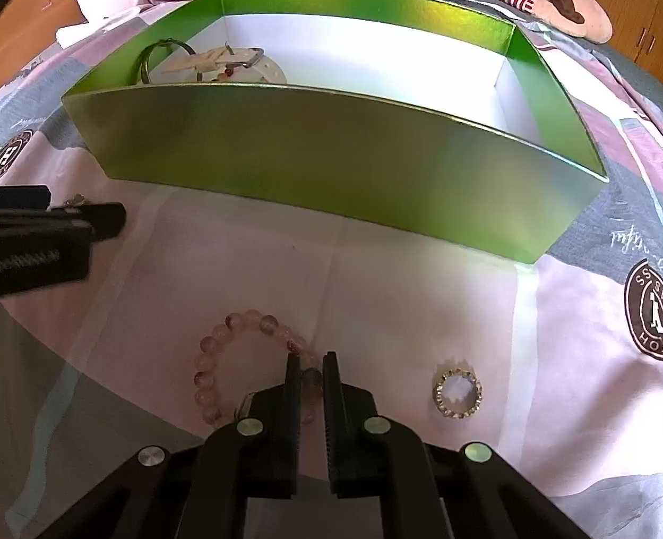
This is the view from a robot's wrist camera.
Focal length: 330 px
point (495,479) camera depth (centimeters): 5.6
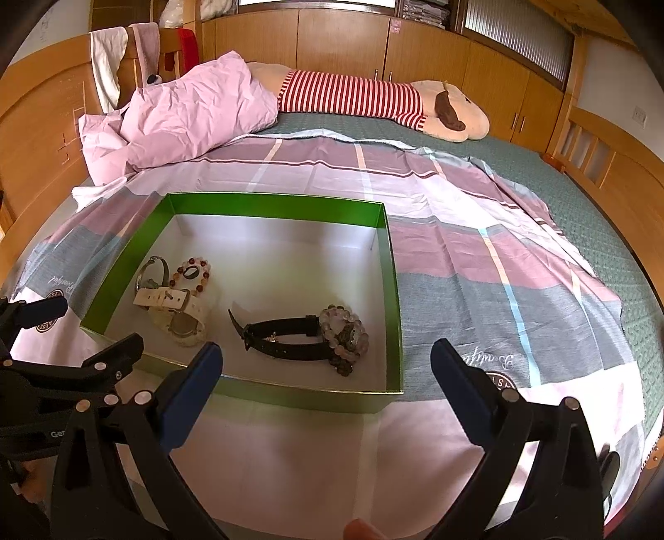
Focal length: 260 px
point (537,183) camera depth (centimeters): 61.1
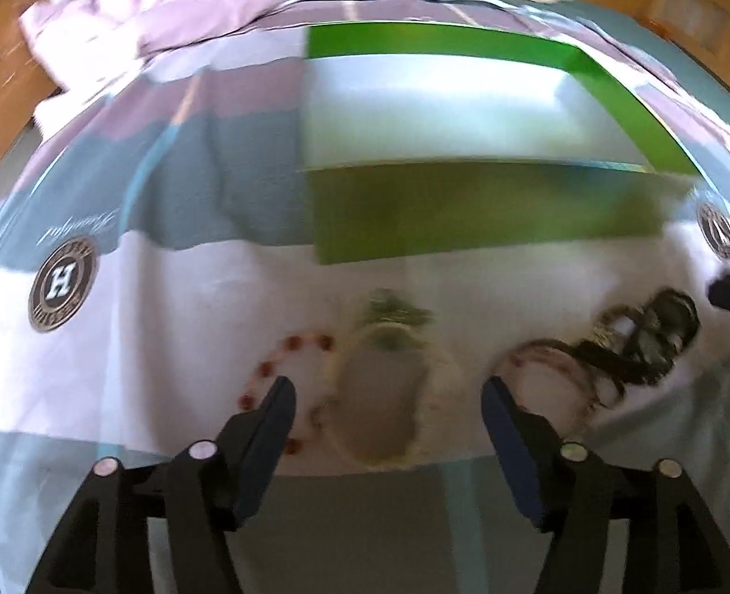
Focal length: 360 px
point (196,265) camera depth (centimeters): 19.9
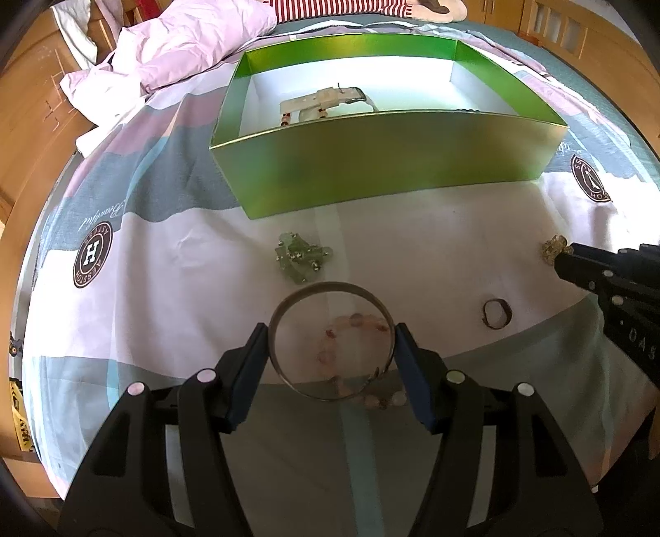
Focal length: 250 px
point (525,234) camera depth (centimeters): 15.5
